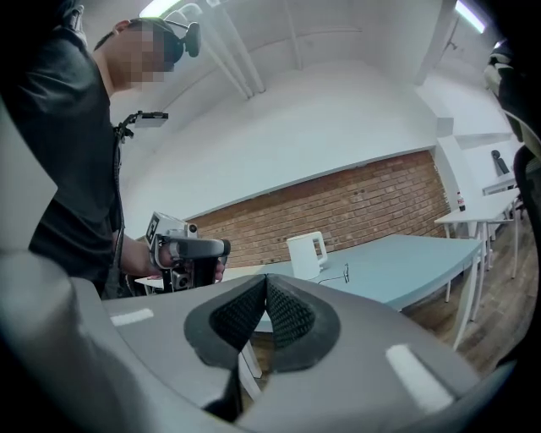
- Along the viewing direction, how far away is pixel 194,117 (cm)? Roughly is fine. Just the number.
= 166
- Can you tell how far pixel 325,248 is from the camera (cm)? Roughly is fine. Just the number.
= 103
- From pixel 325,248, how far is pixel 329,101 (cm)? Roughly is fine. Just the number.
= 149
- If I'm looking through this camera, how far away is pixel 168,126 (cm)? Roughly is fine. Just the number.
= 162
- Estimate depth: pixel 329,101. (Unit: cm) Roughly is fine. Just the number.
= 103
